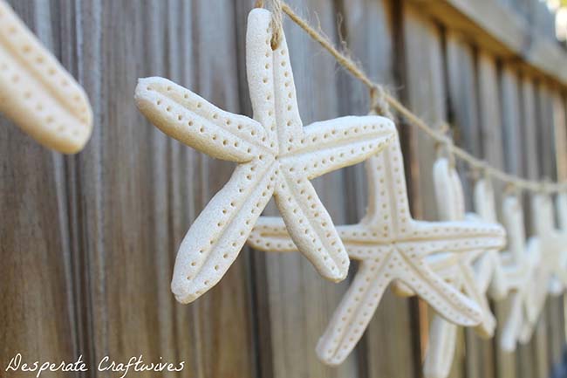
A grasp on the salt dough starfish at (259, 163) requires a jaw opening of about 0.100 m.
The distance from the camera to the salt dough starfish at (259, 163) comes out to 0.298 m.
